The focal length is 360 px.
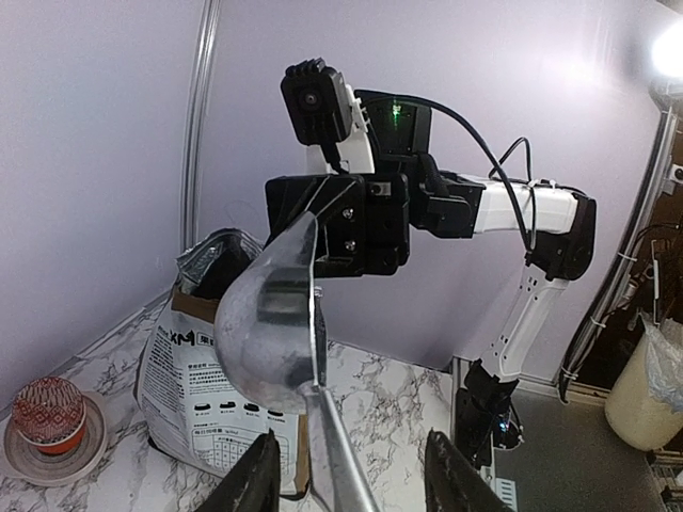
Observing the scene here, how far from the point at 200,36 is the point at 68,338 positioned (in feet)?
2.372

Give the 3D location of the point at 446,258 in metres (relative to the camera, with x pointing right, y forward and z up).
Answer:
(0.209, 0.747, 0.010)

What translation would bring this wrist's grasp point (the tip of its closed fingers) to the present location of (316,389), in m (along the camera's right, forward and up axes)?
(-0.010, 0.004, 0.017)

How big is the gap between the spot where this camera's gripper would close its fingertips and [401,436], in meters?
0.551

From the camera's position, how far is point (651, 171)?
0.543m

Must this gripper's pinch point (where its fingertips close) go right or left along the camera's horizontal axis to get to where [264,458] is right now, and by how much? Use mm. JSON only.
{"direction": "left", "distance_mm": 21}

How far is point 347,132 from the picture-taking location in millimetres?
219

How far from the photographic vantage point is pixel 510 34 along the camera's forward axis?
0.553 meters

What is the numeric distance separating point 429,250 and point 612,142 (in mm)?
459

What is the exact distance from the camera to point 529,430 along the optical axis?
0.616m

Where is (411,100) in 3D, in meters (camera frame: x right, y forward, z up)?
(0.054, 0.283, 0.138)

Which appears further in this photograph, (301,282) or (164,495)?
(164,495)

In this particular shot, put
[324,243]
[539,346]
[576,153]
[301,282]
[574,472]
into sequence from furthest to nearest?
[539,346]
[576,153]
[574,472]
[324,243]
[301,282]

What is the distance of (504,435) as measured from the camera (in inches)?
23.44

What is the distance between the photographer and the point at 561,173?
0.619 metres

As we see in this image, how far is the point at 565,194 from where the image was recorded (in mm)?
387

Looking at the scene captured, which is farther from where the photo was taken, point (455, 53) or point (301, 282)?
point (455, 53)

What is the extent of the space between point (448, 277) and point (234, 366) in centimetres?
69.9

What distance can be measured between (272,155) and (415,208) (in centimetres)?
53.8

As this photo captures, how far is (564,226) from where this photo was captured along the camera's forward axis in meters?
0.399

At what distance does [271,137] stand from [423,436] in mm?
684

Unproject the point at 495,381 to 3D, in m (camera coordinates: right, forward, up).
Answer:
(0.237, 0.526, -0.190)

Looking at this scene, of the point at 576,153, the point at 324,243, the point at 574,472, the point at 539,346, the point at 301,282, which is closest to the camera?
the point at 301,282

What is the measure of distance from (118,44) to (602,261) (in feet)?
3.499

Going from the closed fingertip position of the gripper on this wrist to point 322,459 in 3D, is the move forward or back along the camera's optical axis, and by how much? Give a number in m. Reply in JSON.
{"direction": "back", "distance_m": 0.019}

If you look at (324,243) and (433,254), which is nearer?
(324,243)

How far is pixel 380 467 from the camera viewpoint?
1.662 ft
